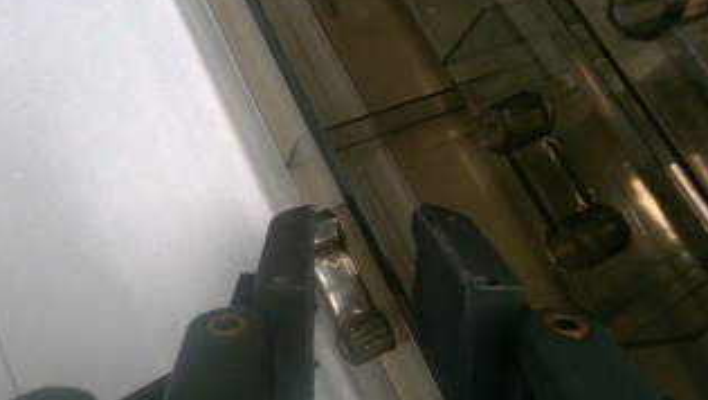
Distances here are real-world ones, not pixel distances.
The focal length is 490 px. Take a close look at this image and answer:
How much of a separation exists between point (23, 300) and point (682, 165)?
0.132m

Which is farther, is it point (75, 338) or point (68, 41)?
point (68, 41)

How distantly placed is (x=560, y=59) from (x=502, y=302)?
0.046m

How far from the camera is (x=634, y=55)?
7.6cm

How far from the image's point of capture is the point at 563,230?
0.092 metres

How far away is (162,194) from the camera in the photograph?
4.88 inches

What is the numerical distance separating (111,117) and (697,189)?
128mm

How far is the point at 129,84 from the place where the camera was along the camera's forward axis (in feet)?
0.433

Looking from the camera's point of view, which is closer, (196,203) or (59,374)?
(59,374)

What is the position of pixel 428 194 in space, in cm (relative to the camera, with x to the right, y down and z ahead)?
(1.8, -0.1, 12.2)

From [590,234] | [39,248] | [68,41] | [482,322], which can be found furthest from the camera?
[68,41]

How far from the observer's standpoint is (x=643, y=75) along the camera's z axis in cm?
7.5

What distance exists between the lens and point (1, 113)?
119mm

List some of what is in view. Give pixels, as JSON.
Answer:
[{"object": "small metal-looking handle", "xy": [345, 288]}]

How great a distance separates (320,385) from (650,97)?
7.9 centimetres

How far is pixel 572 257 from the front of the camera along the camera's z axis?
0.092 meters

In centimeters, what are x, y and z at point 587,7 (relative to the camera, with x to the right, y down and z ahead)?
(3.8, -3.1, 8.3)

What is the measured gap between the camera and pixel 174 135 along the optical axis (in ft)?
0.428
